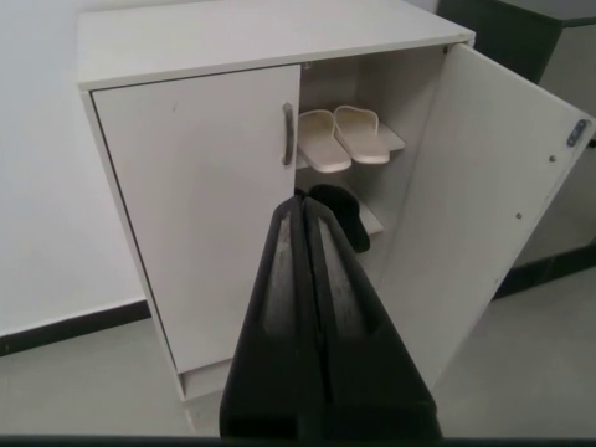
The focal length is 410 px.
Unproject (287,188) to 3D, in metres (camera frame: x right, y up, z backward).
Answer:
(-0.017, 0.052, -0.611)

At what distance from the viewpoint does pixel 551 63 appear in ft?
2.19

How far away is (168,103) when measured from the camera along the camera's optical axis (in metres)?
0.45

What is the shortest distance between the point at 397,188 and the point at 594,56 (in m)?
0.37

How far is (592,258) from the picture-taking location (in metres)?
1.35

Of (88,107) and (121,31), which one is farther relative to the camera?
(121,31)

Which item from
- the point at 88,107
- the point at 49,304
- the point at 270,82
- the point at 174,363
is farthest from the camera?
the point at 49,304

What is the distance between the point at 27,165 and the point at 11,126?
3.14 inches

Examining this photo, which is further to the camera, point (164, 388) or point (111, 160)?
point (164, 388)

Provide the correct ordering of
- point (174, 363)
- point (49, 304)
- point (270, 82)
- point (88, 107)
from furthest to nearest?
point (49, 304), point (174, 363), point (270, 82), point (88, 107)

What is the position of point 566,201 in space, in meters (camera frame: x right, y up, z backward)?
(0.629, 0.050, -1.001)

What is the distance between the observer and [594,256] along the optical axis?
1345mm

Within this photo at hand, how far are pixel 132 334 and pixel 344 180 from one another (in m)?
0.68

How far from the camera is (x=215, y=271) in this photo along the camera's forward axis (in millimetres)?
660

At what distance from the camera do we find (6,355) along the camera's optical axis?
96.6 cm

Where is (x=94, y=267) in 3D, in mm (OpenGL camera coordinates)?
(-475, -103, -918)

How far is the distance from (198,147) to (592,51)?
0.65 metres

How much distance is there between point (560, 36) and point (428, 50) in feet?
0.64

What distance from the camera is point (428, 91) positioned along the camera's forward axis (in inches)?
25.79

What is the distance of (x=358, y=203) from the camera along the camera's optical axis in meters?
0.89

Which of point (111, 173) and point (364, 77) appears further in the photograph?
point (364, 77)

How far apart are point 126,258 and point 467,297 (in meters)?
0.73

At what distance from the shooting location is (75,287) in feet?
3.06
